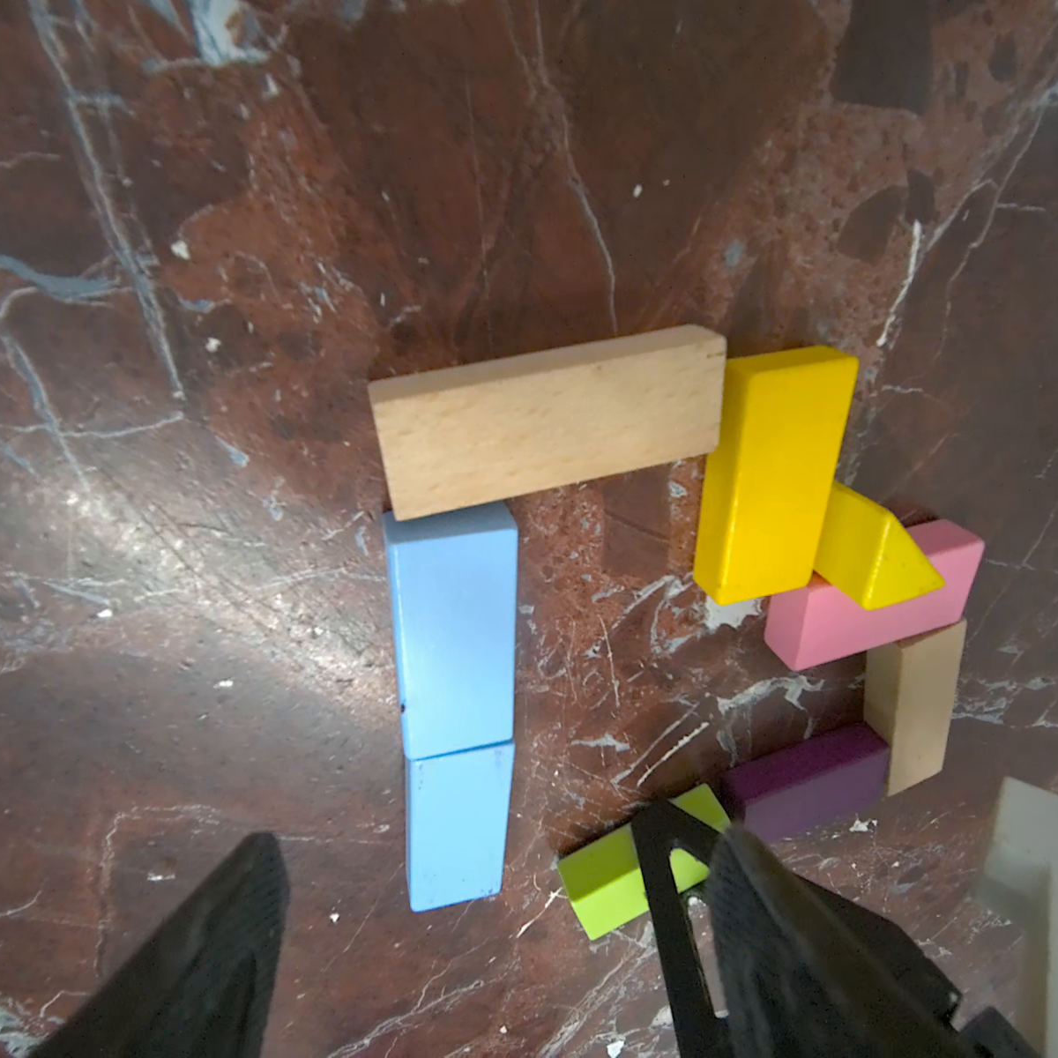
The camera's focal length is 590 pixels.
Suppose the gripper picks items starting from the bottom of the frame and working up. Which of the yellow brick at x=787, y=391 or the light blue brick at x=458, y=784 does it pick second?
the yellow brick
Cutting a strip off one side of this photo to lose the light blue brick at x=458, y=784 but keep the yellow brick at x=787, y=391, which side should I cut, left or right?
left
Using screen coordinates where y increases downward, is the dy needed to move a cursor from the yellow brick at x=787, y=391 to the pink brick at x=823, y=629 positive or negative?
positive
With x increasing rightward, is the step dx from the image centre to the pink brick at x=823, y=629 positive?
yes
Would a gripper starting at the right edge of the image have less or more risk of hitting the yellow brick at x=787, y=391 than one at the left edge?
more
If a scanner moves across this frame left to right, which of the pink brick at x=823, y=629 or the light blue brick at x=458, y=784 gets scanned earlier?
the light blue brick
